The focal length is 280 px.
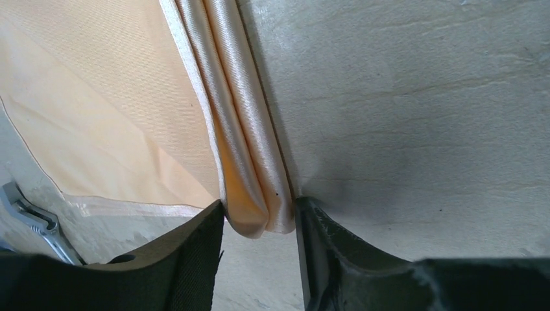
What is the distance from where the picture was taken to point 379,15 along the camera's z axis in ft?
0.32

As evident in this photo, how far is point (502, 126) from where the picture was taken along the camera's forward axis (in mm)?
98

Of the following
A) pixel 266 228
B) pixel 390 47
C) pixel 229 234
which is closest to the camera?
pixel 390 47

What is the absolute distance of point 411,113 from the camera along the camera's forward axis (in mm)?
109

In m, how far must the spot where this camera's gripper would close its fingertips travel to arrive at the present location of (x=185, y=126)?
0.06

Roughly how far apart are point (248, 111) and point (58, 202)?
276mm

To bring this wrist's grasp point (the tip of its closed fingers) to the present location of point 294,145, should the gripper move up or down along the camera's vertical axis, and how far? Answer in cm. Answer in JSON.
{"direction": "up", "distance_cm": 3.1}

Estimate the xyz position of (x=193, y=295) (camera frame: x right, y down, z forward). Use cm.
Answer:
(-2.5, 4.0, 8.0)

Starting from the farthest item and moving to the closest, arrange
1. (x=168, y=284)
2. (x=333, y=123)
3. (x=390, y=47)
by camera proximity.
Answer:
(x=333, y=123), (x=390, y=47), (x=168, y=284)

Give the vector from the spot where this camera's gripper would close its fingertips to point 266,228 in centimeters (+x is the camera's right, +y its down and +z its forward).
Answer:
(0.1, 1.6, 1.4)

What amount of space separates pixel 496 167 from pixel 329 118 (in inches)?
2.63

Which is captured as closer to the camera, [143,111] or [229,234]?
[143,111]

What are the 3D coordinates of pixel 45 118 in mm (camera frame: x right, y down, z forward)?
(-186, -31, 219)

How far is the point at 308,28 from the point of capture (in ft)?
0.36

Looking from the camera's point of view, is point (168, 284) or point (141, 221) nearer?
point (168, 284)

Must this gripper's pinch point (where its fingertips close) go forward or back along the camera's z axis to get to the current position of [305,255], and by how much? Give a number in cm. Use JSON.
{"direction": "back", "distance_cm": 3.7}

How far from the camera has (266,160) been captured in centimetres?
13.9

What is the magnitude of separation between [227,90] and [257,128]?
0.02m

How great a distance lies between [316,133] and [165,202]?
0.13 m

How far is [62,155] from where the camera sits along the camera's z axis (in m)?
0.24

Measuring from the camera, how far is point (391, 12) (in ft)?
0.31

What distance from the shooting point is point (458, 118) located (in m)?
0.10

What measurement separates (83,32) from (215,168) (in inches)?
4.09

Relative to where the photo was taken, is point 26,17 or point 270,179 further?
point 26,17

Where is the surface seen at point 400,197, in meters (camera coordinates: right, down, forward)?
(0.056, 0.018, 0.128)

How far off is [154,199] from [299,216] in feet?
0.41

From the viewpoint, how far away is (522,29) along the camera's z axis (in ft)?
0.28
